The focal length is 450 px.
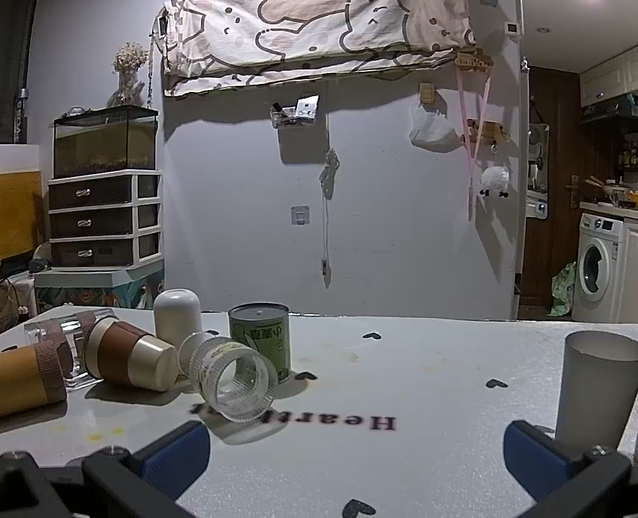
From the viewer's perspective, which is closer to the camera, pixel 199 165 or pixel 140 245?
pixel 140 245

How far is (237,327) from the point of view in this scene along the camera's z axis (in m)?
0.509

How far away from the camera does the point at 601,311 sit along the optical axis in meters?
2.482

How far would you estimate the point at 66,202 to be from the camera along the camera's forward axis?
1.241 meters

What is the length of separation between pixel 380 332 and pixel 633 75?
104.63 inches

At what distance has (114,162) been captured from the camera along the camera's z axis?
48.89 inches

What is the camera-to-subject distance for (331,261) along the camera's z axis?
1379 millimetres

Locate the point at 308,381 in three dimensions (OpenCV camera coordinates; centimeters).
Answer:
(-1.4, 14.5, 52.5)

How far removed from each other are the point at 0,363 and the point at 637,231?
2.785 meters

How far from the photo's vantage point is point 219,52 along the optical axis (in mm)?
1286

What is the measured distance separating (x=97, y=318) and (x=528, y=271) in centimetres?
328.5

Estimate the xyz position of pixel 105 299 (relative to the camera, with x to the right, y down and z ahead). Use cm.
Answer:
(-60.7, 10.0, 118.0)

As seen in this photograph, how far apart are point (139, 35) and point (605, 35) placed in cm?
244.1

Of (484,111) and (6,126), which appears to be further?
(6,126)

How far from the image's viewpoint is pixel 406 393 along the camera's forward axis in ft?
1.600

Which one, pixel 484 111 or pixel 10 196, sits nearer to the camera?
pixel 484 111

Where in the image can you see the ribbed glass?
[232, 377]

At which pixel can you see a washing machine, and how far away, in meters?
(601, 273), 2.527 meters

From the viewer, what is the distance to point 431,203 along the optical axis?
51.22 inches
